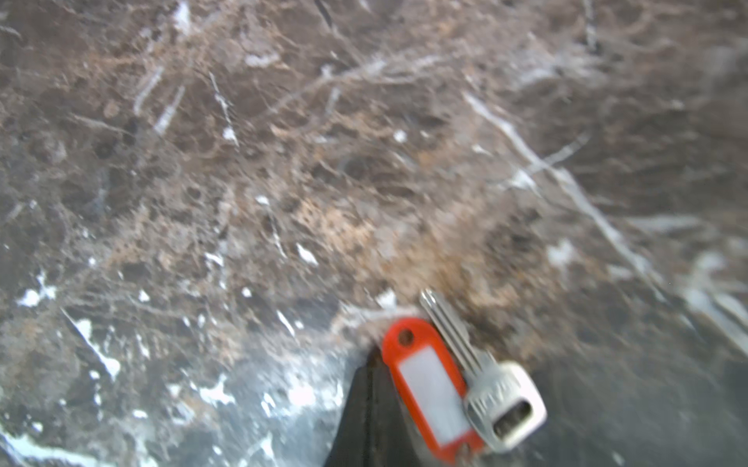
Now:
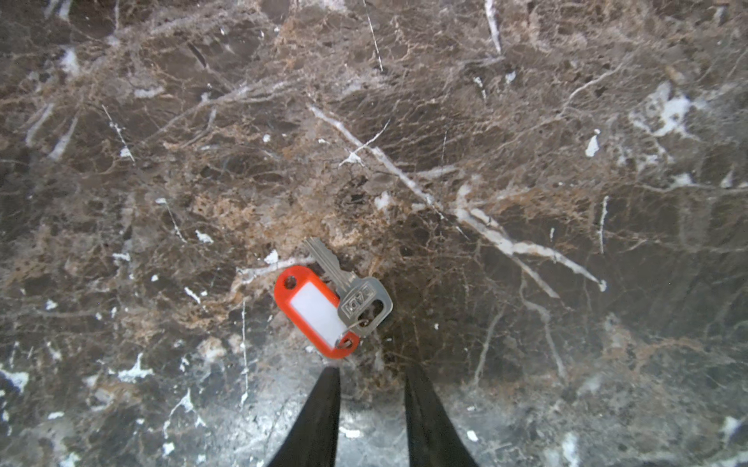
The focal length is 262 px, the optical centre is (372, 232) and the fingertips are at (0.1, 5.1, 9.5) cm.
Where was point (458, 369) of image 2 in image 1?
out of view
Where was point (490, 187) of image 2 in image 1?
out of view
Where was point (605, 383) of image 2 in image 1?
out of view
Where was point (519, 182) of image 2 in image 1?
out of view
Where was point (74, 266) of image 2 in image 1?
[167, 259]
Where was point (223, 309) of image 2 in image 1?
[319, 350]
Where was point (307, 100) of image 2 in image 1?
[465, 87]
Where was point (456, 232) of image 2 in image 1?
[681, 325]
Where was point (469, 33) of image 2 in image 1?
out of view
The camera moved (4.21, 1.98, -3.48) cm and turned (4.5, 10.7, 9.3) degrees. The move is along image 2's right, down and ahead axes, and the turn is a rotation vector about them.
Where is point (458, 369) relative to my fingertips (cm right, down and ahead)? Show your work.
In image 1: out of view, so can't triangulate
Depth by eye ≈ 12.6 cm
Right of the camera ≈ 4.1 cm
Down from the camera ≈ 6.2 cm
From the fingertips = (right, down, depth) − fingertips = (4.1, 6.2, 12.6) − (0.1, 5.1, 9.5) = (4.0, 1.1, 3.1) cm
Would closing now pinch that exact spot? no
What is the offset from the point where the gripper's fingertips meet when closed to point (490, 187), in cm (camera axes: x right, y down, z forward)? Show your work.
In image 1: out of view, so can't triangulate
Depth by eye ≈ 13.4 cm
Right of the camera ≈ 6.0 cm
Down from the camera ≈ -2.1 cm
From the fingertips = (right, down, depth) − fingertips = (6.0, -2.1, 13.4) − (0.1, 5.1, 9.5) = (5.9, -7.2, 3.9) cm
Would closing now pinch that exact spot? no
